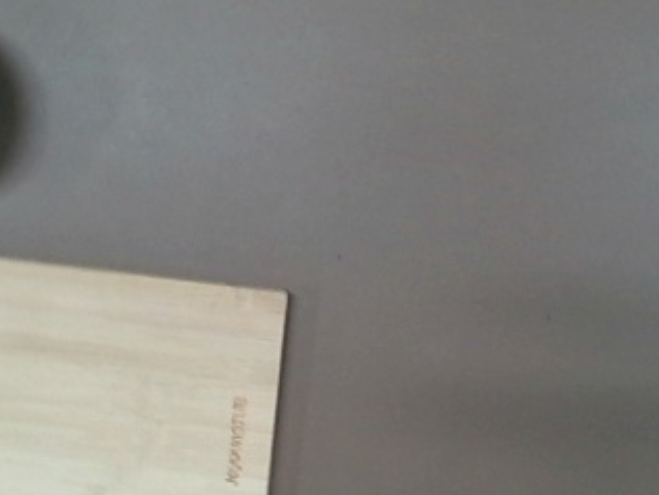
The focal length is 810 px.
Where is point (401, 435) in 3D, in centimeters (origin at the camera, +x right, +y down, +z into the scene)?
(5.7, 14.7, 62.8)

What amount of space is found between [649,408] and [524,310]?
4.95 inches

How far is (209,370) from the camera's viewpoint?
0.616 metres

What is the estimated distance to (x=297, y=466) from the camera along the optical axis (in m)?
0.633

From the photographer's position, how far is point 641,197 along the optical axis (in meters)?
0.605

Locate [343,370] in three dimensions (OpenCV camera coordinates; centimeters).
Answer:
(1.1, 9.5, 62.6)

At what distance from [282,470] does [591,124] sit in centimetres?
35.7

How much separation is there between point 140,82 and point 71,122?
0.061 meters

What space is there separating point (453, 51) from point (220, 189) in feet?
0.668

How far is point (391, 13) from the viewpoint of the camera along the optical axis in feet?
1.974

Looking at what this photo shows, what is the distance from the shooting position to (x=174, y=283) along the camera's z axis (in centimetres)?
61.1

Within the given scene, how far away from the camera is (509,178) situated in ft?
1.995

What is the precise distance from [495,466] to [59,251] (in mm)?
377

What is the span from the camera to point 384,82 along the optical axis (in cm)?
60.6

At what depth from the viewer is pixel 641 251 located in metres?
0.608

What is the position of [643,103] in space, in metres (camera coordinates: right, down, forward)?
(0.236, -0.108, 0.599)

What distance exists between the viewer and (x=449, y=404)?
624mm

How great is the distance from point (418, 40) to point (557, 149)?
0.436 feet
